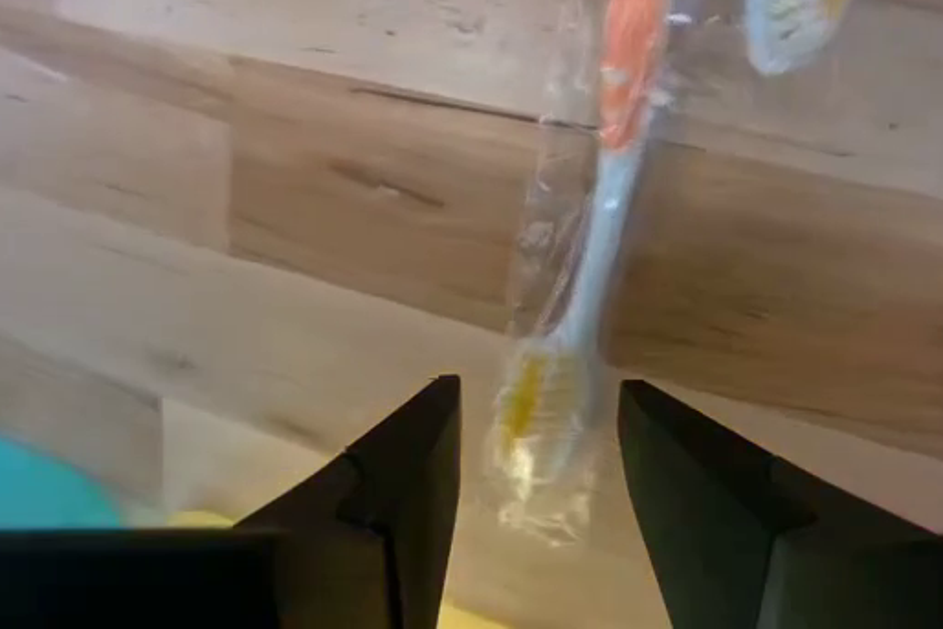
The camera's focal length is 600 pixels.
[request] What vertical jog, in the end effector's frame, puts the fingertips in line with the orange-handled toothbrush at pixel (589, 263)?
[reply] up by 0.024 meters
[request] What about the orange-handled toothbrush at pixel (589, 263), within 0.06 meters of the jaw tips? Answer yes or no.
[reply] yes
